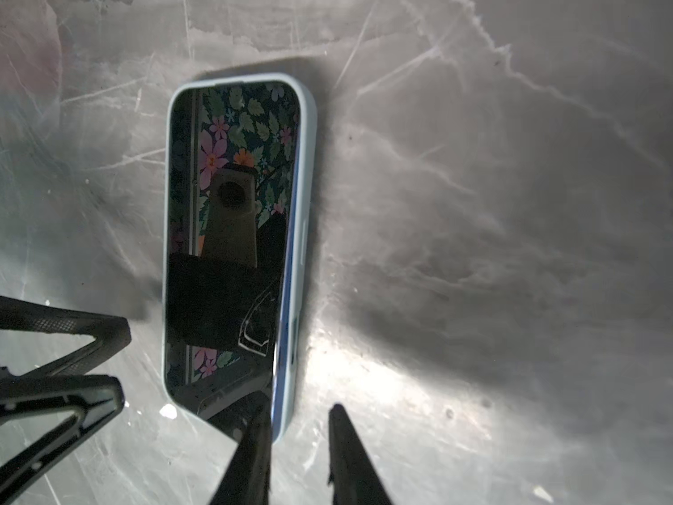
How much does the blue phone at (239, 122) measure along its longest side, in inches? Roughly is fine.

6in

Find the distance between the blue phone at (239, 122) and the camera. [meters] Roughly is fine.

0.13m

